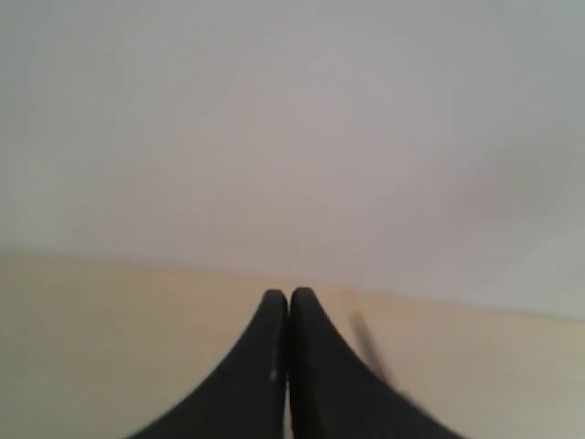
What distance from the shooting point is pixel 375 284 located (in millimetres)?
678

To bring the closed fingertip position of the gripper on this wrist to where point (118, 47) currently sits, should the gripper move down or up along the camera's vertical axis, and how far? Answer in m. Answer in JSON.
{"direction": "up", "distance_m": 0.163}

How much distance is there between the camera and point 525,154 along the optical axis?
544mm

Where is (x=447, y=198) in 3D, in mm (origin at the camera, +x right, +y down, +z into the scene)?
(199, -2, 575)

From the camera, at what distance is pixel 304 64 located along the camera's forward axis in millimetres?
426

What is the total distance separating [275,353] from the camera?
0.085 metres

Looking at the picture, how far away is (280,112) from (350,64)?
0.082 metres

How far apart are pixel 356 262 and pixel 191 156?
0.290m

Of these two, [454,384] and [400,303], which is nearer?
[454,384]

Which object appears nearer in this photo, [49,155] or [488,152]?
[49,155]

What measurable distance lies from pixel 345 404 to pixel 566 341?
864 millimetres

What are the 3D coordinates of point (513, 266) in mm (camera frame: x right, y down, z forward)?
(338, 101, 691)

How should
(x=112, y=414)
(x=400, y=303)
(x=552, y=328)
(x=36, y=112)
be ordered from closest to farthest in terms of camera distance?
(x=36, y=112) < (x=112, y=414) < (x=400, y=303) < (x=552, y=328)

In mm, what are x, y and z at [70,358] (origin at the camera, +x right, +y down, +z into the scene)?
(-233, 167, 481)

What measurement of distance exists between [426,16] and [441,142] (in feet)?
0.489

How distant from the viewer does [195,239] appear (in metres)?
0.558

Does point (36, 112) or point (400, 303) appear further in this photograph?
point (400, 303)

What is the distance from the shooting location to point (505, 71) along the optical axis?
46.9cm

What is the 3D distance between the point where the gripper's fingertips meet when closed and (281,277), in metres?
0.522

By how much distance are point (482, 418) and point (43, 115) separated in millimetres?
613

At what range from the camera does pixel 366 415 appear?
0.064m

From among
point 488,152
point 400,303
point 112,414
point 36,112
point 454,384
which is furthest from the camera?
point 400,303

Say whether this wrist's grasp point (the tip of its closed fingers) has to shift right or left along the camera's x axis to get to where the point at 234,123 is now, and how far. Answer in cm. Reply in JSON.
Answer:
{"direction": "left", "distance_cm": 5.6}

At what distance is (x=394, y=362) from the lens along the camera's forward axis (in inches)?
23.95

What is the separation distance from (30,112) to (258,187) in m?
0.230

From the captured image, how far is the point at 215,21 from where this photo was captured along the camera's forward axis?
15.31 inches

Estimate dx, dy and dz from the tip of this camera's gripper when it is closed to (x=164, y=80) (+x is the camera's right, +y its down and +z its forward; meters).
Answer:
(-0.114, -0.140, 0.292)
